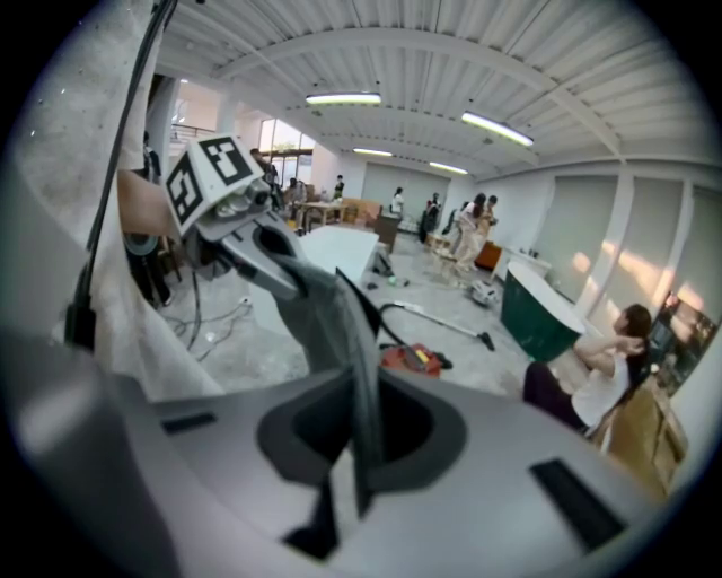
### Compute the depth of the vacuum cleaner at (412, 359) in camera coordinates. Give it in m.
0.654 meters

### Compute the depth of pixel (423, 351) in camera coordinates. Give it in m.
0.729 meters

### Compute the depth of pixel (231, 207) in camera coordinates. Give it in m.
0.135 meters

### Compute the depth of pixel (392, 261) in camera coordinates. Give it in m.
3.168 meters

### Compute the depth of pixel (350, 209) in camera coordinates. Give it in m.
6.619 meters

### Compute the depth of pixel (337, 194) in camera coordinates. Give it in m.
4.407 meters

